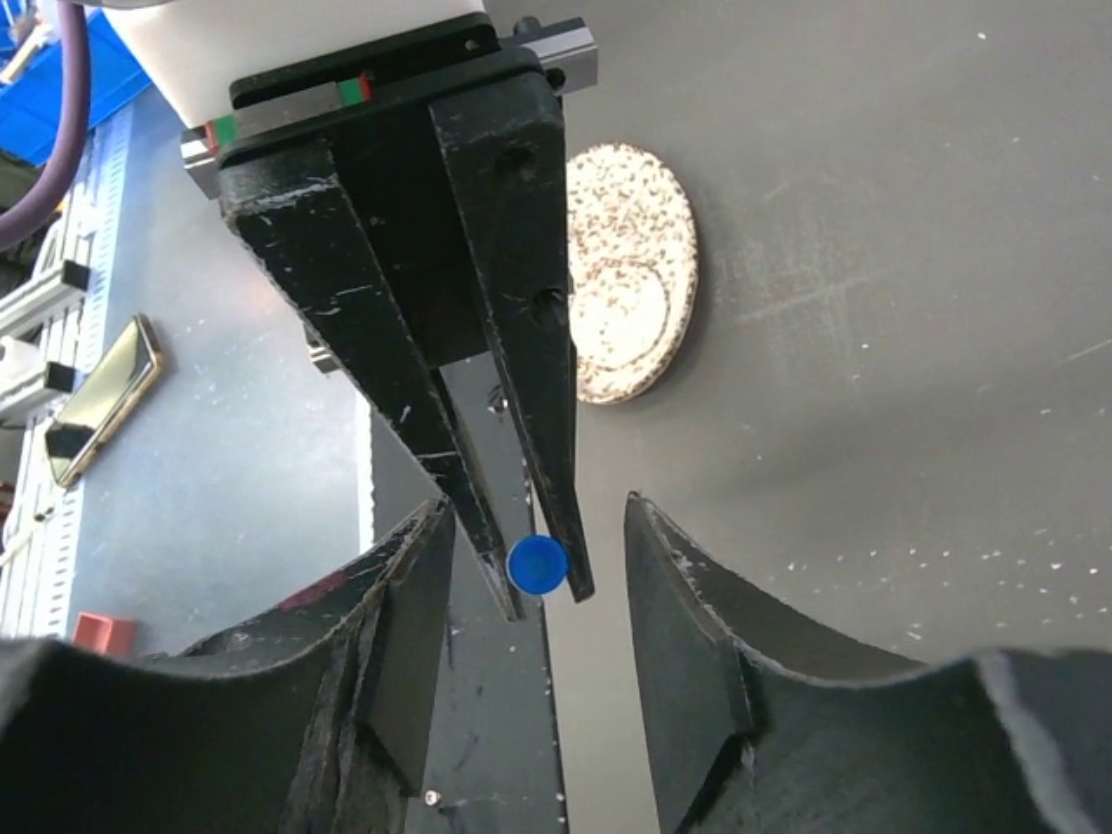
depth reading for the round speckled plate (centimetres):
40.2
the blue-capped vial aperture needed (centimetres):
1.3
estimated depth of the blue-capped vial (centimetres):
15.1
